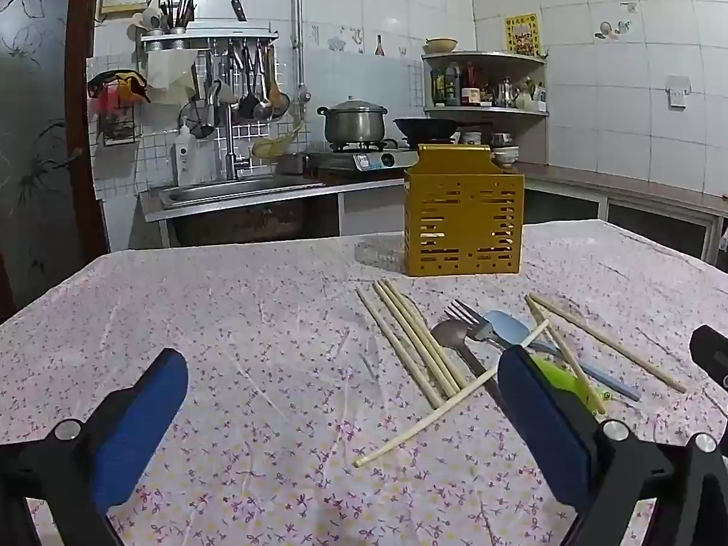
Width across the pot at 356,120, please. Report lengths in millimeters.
Roughly 234 mm

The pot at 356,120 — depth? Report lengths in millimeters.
Roughly 1423 mm

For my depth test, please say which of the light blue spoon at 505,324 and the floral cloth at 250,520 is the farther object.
The light blue spoon

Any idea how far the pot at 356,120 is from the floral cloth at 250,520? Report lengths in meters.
Roughly 1.421 m

